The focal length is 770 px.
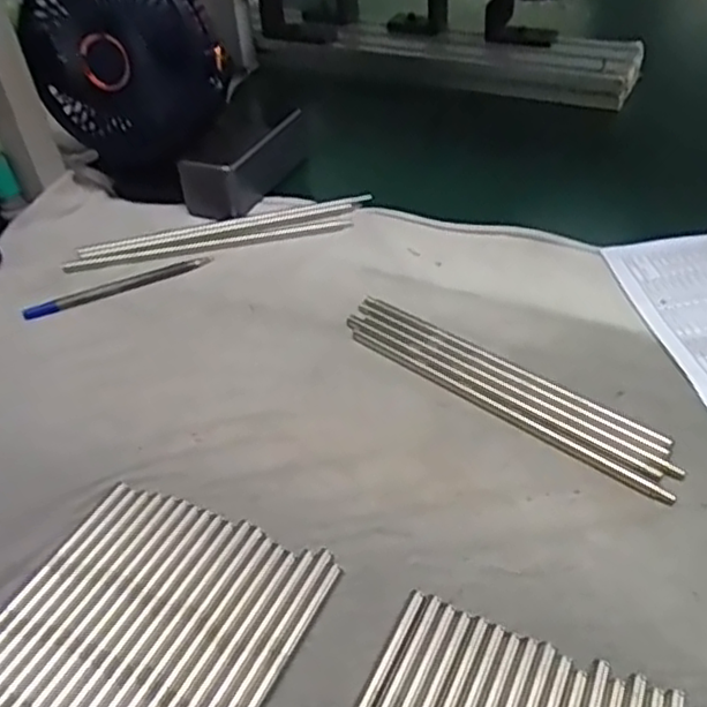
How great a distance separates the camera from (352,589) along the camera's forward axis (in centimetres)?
38.0

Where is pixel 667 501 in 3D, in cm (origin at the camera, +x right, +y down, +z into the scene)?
(16.7, 7.9, 40.7)

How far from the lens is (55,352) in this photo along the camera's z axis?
53.5cm

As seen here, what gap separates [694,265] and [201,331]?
36.0cm

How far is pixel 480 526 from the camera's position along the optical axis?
1.315 feet

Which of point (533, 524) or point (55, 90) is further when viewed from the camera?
point (55, 90)

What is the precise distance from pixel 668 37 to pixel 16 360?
1013 millimetres

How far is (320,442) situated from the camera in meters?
0.46

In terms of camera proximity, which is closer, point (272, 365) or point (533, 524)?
point (533, 524)

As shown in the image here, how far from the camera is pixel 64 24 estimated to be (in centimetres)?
67.6

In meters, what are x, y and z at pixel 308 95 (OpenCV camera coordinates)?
(-0.047, -0.270, 0.832)

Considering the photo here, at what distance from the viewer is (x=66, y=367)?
1.720ft

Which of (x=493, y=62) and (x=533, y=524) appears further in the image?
(x=493, y=62)

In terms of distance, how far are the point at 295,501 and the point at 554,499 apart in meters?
0.14

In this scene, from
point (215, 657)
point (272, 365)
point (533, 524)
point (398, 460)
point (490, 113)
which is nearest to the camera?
point (215, 657)

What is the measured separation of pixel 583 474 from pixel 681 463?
56 millimetres

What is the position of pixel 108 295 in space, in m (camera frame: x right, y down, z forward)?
(-0.187, -0.043, 0.601)

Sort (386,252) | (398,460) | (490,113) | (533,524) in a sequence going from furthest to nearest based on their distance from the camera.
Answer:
(490,113)
(386,252)
(398,460)
(533,524)

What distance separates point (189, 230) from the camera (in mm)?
659

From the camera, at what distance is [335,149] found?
31.23 inches

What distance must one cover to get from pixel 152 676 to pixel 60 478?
0.489 feet

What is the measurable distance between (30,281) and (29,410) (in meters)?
0.16

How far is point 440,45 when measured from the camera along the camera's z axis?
0.91 m
